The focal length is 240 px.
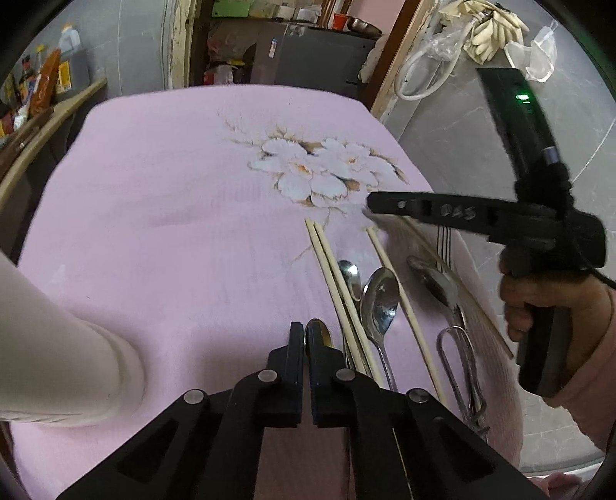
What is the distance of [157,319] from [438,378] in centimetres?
19.0

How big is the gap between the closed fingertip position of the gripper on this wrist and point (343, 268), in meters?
0.05

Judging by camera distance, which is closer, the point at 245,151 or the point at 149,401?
the point at 149,401

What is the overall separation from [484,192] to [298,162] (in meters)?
0.62

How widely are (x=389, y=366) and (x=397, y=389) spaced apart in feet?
0.05

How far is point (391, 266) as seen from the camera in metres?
0.17

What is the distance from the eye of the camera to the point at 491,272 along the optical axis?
1.732 ft

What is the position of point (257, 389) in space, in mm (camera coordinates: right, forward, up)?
(-15, 70, -40)

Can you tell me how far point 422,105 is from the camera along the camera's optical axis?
643mm

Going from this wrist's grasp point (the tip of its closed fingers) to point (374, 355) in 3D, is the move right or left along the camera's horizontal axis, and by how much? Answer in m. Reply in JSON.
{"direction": "right", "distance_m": 0.044}

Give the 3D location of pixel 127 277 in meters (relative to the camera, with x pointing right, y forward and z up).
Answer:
(-0.117, 0.125, -0.006)

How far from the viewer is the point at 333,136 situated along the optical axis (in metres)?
0.27

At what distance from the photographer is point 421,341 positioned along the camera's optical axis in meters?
0.15

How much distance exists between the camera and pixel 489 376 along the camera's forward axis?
14.3 cm

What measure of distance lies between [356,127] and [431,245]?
0.705ft

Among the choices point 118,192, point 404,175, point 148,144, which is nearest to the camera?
point 118,192

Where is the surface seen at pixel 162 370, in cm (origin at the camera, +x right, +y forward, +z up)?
(-7.9, 10.6, -5.7)

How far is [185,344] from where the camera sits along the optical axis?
0.385 ft

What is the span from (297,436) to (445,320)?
138 millimetres

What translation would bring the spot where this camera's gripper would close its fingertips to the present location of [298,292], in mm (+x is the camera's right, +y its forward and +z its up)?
(-3, 17, 19)

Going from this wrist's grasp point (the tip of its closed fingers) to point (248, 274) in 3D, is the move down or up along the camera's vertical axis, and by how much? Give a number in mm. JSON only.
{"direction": "up", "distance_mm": 31}

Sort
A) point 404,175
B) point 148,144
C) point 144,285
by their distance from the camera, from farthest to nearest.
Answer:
point 404,175 > point 148,144 > point 144,285

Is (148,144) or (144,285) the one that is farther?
(148,144)

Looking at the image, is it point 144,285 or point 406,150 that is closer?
point 144,285

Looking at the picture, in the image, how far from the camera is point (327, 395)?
7.2cm

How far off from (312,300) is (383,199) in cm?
9.5

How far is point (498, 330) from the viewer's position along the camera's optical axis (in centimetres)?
16.7
